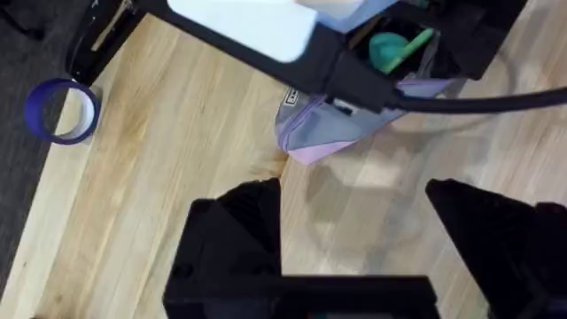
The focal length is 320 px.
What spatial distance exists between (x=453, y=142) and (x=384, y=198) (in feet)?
0.323

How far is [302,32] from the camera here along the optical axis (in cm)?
14.7

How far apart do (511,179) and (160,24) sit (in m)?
0.507

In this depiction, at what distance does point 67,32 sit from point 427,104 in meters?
2.153

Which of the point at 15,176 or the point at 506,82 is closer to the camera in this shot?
the point at 506,82

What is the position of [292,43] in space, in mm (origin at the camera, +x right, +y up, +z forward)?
(5, 55, 149)

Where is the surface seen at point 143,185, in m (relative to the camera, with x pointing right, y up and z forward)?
(-0.210, -0.035, 0.494)

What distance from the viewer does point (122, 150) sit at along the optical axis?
1.668 feet

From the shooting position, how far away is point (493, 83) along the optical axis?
13.81 inches

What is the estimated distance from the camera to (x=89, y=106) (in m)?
0.512

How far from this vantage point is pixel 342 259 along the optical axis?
1.301 feet

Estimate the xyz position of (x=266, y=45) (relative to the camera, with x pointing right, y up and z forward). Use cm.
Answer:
(-0.7, 5.5, 15.0)

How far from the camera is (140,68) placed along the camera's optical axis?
0.501 m

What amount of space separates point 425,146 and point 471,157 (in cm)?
4.8

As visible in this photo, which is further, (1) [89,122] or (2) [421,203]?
(1) [89,122]

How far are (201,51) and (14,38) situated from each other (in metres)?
2.133

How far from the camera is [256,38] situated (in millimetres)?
149

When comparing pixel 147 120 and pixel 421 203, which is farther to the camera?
pixel 147 120

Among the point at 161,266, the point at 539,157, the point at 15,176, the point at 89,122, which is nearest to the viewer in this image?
the point at 539,157

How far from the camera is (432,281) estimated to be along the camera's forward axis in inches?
14.36

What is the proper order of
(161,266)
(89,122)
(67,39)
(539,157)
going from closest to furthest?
1. (539,157)
2. (161,266)
3. (89,122)
4. (67,39)

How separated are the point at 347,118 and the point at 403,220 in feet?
0.457

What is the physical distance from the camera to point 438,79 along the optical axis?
300mm
